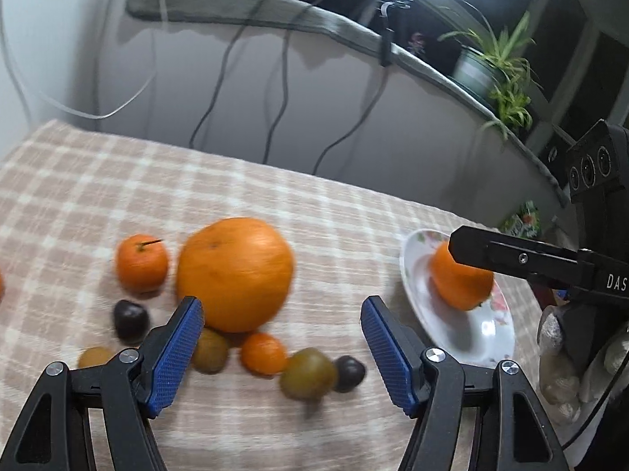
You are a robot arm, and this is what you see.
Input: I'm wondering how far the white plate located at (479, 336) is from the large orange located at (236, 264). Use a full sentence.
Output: The direct distance between the large orange located at (236, 264) and the white plate located at (479, 336) works out to 272 millimetres.
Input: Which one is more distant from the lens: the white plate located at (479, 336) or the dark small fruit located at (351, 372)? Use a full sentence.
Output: Between the white plate located at (479, 336) and the dark small fruit located at (351, 372), the one lying at greater depth is the white plate.
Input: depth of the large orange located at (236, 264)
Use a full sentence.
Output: From where the picture was taken, the large orange located at (236, 264) is about 139 millimetres away.
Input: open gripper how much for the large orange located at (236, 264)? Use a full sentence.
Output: From the image, the width of the large orange located at (236, 264) is estimated at 64 millimetres.
